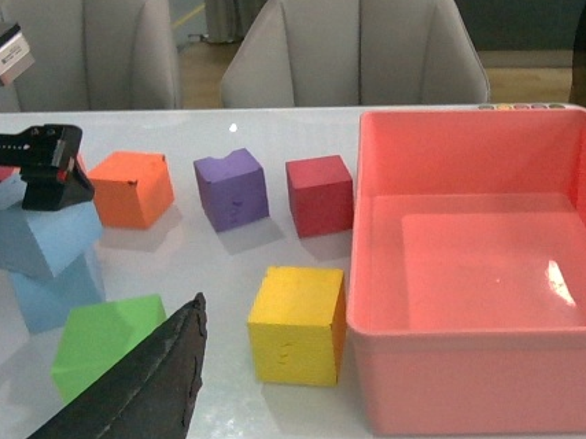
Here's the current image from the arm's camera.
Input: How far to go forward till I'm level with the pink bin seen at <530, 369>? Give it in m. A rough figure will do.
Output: ~0.15 metres
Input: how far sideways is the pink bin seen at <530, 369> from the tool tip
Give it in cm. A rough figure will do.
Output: Right: 9 centimetres
